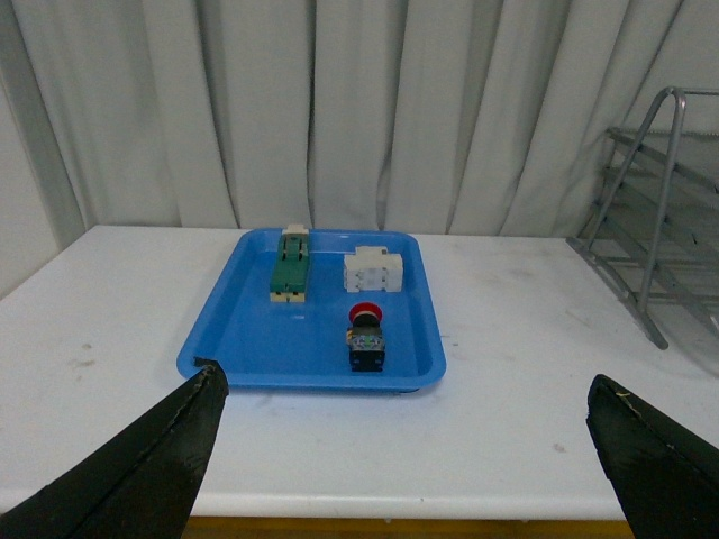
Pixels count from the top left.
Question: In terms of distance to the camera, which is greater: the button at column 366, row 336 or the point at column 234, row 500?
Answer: The button at column 366, row 336.

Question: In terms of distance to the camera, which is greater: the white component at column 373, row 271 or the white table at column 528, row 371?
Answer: The white component.

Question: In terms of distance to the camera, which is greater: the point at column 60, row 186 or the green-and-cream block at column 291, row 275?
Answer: The point at column 60, row 186.

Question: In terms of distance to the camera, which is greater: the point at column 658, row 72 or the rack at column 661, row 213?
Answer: The point at column 658, row 72.

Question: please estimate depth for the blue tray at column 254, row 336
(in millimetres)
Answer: Roughly 504 millimetres.

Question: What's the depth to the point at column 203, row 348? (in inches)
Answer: Roughly 17.8 inches.

